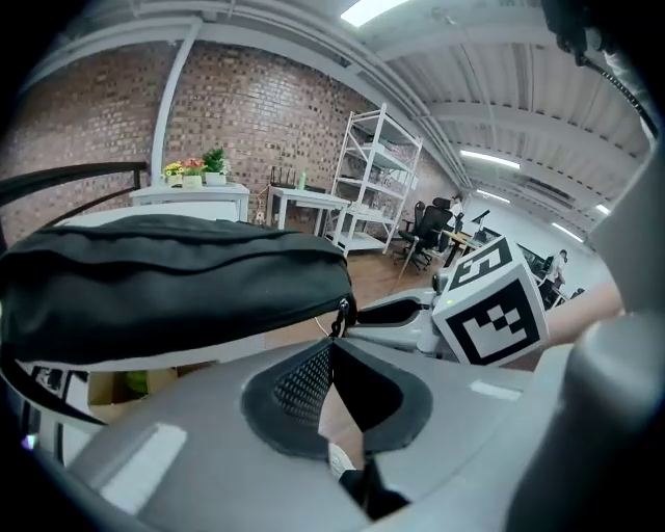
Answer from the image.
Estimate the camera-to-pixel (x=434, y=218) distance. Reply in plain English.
That's 7.4 ft.

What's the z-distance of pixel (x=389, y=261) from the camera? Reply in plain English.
That's 8.3 ft.

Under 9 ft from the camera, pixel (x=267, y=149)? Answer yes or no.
yes

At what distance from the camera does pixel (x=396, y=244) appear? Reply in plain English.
It's 11.1 ft away.

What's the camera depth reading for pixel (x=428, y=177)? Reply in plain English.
Roughly 11.2 ft.

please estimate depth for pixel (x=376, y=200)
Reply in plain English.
I'd say 9.3 ft.

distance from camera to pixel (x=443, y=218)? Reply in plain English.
Its depth is about 7.0 ft.

